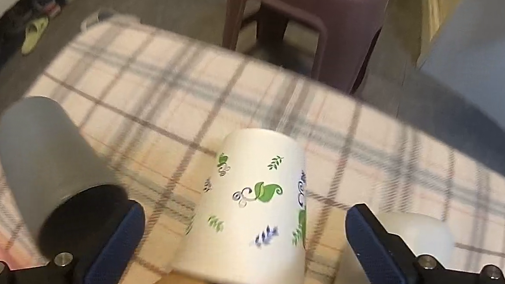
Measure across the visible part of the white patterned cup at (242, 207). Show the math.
Actual size ~ 5.4 cm
Endpoints: (198, 202), (306, 215)
Apparent size = sqrt((306 - 198)**2 + (215 - 202)**2) = 109 px
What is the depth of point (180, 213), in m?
0.17
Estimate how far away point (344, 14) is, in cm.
42.8
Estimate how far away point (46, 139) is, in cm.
12.7
